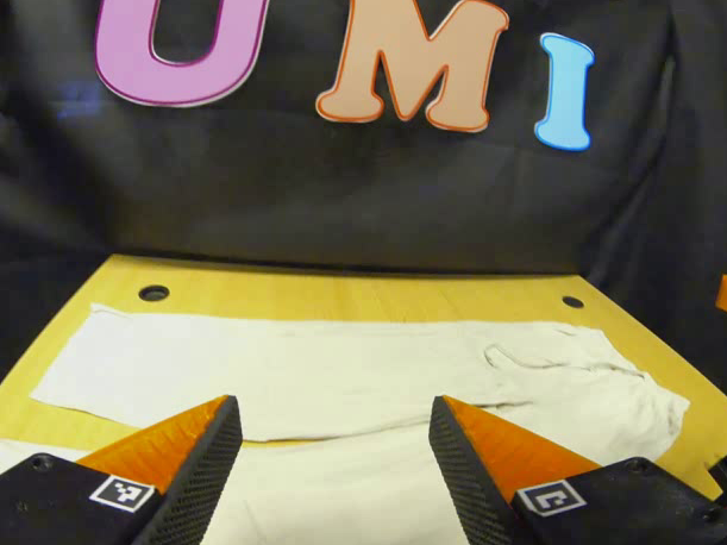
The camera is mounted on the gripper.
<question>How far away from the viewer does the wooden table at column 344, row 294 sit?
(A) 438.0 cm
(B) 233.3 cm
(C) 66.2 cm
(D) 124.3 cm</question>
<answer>C</answer>
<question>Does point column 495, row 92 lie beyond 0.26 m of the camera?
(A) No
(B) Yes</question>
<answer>B</answer>
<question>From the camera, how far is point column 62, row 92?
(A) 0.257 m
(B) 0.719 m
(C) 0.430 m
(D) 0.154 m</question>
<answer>C</answer>
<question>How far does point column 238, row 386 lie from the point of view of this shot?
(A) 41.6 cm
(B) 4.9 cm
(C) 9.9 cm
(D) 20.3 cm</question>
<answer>A</answer>
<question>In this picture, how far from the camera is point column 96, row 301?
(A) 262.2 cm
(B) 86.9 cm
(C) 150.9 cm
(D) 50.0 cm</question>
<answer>D</answer>
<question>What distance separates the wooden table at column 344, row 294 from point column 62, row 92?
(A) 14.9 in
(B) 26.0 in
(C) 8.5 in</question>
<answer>B</answer>
